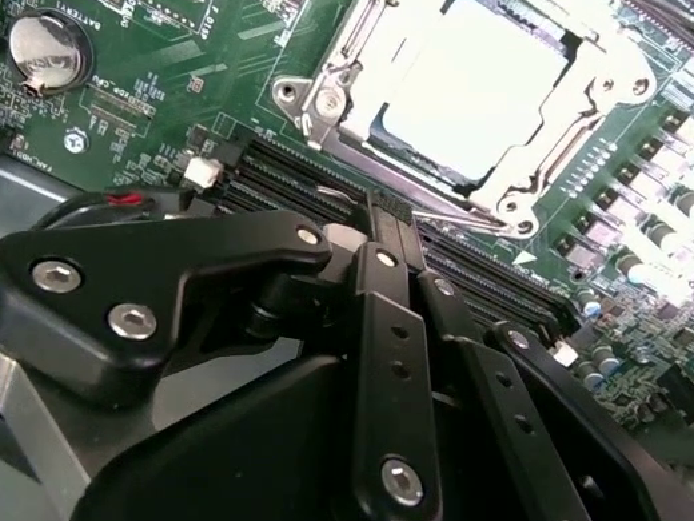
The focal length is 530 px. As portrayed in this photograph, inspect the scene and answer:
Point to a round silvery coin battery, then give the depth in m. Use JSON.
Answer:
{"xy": [47, 52], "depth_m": 0.148}

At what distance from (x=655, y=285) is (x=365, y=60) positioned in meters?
0.14

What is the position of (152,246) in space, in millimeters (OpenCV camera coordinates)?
(-33, -2, 88)

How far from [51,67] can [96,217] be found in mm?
48

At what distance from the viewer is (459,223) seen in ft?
0.61

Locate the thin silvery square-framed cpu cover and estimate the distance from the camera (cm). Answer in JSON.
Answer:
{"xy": [355, 36], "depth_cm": 14.8}

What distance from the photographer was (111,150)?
0.554 ft

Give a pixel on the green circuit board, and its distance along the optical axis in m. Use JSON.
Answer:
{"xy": [176, 75], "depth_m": 0.158}

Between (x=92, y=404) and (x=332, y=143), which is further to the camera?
(x=332, y=143)

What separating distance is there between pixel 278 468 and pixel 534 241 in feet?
0.48

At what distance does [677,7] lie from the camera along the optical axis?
0.15m

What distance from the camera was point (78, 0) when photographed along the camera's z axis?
147mm

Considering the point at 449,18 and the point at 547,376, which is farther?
the point at 449,18

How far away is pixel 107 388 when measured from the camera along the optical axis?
6.8cm

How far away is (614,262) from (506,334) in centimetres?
9.7

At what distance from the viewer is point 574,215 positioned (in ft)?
0.61

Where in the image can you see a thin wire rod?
[457, 218]

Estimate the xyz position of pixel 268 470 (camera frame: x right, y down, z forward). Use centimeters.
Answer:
(-1.0, 2.7, 6.7)

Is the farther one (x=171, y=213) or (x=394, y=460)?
(x=171, y=213)

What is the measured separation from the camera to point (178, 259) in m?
0.09

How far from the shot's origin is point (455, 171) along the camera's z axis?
17.0 centimetres
